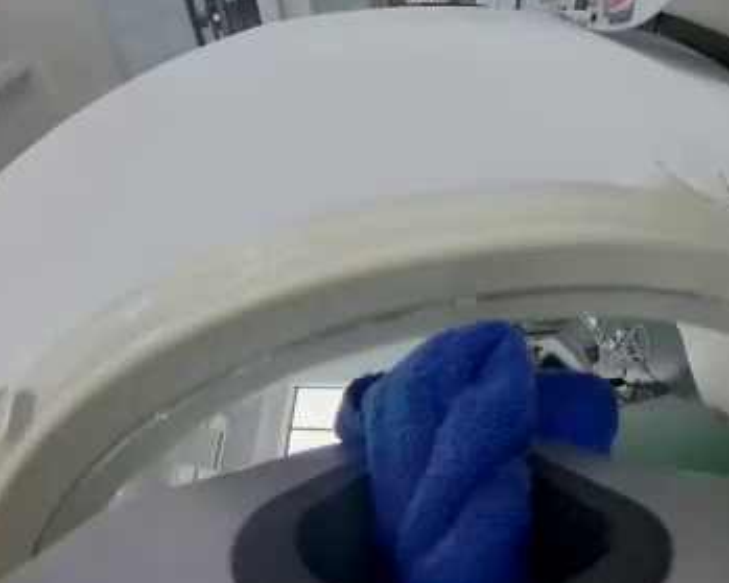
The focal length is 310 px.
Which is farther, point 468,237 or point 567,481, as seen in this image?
point 468,237

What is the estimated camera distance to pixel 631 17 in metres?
0.466

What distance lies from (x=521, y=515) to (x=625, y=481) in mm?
27

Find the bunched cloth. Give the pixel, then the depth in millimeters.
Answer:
(456,519), 65 millimeters

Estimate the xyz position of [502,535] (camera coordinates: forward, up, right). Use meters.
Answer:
(0.060, -0.060, 0.030)

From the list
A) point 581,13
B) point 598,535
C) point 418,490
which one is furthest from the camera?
point 581,13

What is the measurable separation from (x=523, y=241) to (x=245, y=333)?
0.397 ft

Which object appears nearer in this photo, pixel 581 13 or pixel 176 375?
pixel 176 375

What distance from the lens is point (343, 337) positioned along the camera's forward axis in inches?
5.98

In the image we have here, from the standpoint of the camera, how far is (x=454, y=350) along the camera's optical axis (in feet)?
0.293

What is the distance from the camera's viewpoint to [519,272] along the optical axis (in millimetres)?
127

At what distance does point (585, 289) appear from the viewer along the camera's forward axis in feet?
0.434

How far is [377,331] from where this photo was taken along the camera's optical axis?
0.500 feet

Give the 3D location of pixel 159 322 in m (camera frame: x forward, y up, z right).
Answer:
(0.128, -0.013, -0.086)

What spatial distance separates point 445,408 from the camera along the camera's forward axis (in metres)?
0.082

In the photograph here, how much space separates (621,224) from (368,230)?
0.117 meters

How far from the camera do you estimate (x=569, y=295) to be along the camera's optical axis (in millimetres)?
136

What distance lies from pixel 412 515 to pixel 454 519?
1.0cm
